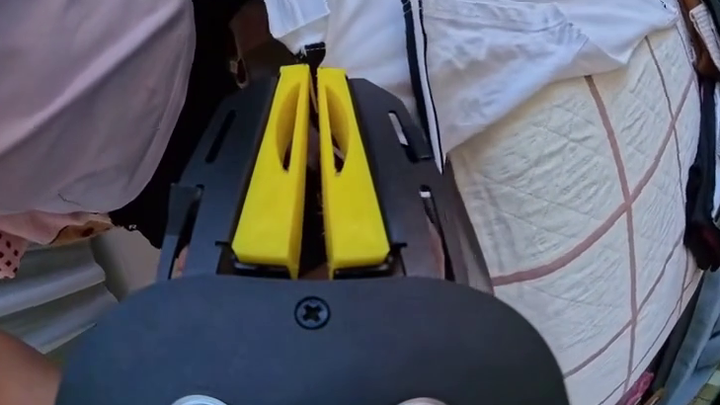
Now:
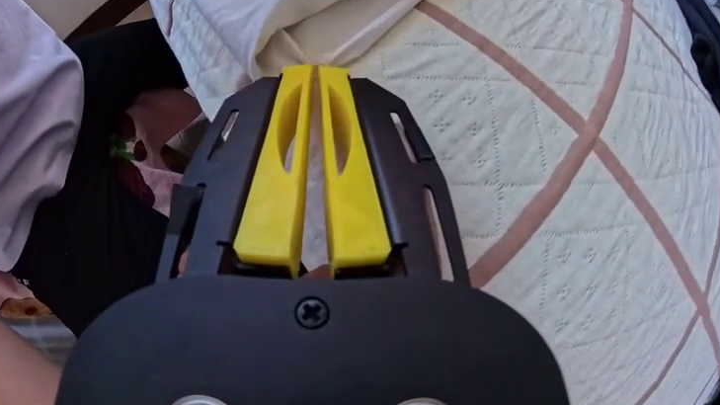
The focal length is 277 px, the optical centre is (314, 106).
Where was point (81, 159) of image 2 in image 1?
[205, 88]
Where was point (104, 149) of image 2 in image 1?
[222, 74]
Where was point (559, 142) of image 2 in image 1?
[615, 202]
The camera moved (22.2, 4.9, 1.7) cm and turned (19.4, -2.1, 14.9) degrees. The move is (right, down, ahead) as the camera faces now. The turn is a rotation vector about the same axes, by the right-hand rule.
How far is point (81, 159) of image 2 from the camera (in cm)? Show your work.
In image 1: (205, 88)
Lens distortion: too large to triangulate
Depth ≈ 31.2 cm
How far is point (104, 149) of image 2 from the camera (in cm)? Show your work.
In image 1: (222, 74)
Lens distortion: too large to triangulate
Depth ≈ 35.9 cm
